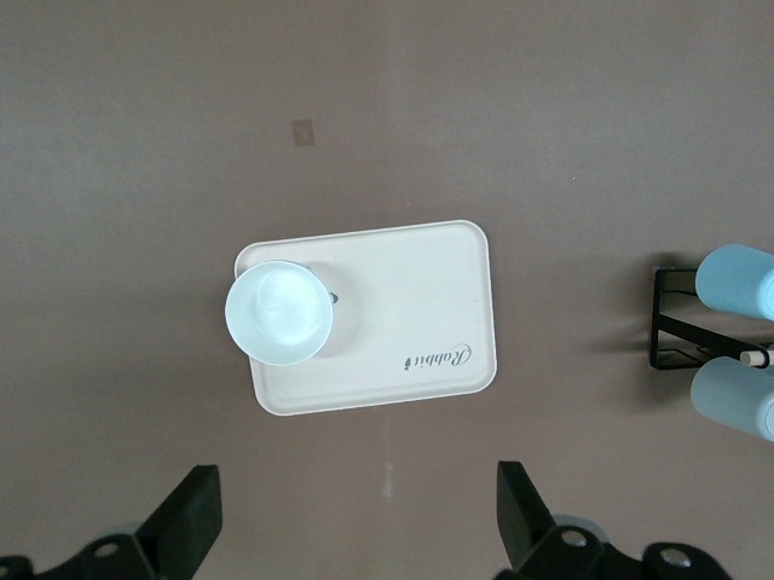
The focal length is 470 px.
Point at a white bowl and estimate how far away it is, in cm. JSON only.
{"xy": [278, 302], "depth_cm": 55.8}
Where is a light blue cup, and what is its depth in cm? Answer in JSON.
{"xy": [734, 277], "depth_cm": 46.7}
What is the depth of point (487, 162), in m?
0.558
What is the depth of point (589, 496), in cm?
64.0
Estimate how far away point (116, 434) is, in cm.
59.5
